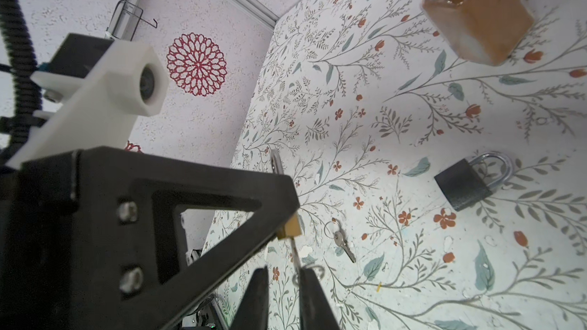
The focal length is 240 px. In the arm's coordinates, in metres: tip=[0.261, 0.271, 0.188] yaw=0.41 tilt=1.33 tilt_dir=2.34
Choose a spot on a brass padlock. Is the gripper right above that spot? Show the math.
Brass padlock: at (291, 228)
Going straight down, the gripper lands at: (281, 282)
Gap right in the image ≈ 0.005 m
Gap up in the image ≈ 0.020 m
Image right, in the arm's axes = (cos(yaw), sin(yaw)) = (cos(0.41), sin(0.41)) = (0.917, 0.399)
Image up, in the arm's axes = (-sin(yaw), cos(yaw)) = (-0.399, 0.917)
Move = gap right × image right + gap up × image up = 0.005 × (0.917, 0.399) + 0.020 × (-0.399, 0.917) = (-0.003, 0.020) m
Target = tip + move = (0.261, 0.271) + (-0.003, 0.020) = (0.258, 0.291) m
Length of the move = √((-0.003)² + 0.020²) = 0.02022 m
Lined up (within 0.02 m)? 0.02022 ≥ 0.02, so no
